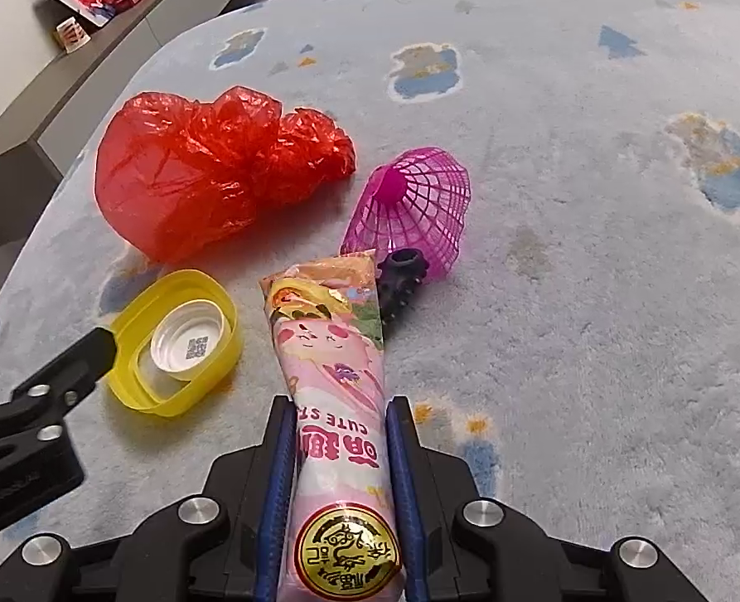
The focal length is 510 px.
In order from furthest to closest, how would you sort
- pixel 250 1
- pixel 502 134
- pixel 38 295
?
pixel 250 1 → pixel 38 295 → pixel 502 134

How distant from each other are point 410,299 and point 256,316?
7.6 centimetres

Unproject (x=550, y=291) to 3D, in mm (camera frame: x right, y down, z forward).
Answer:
(78, -4, 210)

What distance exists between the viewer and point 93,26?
107.9 cm

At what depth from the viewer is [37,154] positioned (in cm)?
73.6

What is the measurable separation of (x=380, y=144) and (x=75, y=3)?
4.258 feet

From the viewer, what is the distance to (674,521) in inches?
5.51

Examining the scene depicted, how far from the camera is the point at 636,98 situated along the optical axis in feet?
0.89

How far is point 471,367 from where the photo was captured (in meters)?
0.20

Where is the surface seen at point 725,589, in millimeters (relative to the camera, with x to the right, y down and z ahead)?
(121, 96, 119)

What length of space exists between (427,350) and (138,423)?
0.463 ft

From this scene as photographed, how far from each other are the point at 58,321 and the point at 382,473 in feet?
0.92

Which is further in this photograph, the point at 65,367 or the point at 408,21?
the point at 408,21

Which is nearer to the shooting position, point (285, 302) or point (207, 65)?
point (285, 302)

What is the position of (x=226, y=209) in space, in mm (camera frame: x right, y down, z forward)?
(-74, -48, 255)

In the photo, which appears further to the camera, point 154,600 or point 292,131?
point 292,131

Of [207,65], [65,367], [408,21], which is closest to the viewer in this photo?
[65,367]

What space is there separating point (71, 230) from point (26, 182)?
24.39 inches

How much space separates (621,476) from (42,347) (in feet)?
1.06

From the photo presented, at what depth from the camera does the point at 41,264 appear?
0.34 m

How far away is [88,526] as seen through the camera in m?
0.19

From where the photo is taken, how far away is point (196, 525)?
0.07m

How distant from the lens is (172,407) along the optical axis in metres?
0.21
